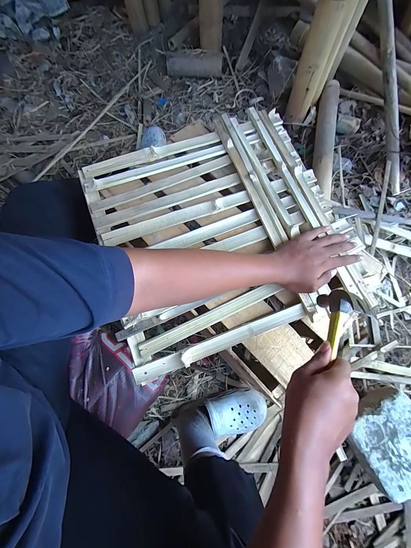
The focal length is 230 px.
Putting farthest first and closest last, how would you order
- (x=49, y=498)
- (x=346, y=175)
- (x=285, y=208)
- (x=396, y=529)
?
(x=346, y=175)
(x=396, y=529)
(x=285, y=208)
(x=49, y=498)

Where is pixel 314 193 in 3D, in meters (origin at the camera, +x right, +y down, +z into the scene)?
(0.244, -0.181, 0.515)

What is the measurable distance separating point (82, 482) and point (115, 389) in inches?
6.04

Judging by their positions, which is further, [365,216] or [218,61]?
[218,61]

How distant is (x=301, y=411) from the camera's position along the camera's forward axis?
0.276 meters

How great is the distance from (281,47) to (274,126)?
3.111ft

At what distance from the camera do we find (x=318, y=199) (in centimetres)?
51.2

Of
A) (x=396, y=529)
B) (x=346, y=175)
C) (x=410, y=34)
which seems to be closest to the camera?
(x=396, y=529)

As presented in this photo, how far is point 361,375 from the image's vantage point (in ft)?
2.361

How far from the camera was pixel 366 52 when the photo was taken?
95.6 centimetres

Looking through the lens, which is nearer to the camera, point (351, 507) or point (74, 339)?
point (74, 339)

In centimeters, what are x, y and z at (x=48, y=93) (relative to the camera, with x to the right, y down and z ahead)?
(-72.9, -84.0, 107.0)

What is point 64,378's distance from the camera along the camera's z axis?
0.489 meters

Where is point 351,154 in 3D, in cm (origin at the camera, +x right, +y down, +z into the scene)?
(60.5, -49.7, 95.3)

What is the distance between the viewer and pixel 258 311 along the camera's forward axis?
45.6 cm

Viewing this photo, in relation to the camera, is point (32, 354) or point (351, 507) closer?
point (32, 354)

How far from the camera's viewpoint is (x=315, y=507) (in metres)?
0.236

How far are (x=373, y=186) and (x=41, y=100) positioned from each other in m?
1.475

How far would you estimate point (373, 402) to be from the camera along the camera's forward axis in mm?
653

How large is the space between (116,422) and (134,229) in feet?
1.370

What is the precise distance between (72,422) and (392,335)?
3.127ft

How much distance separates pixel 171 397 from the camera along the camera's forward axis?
0.741m

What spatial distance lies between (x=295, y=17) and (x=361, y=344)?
1599mm
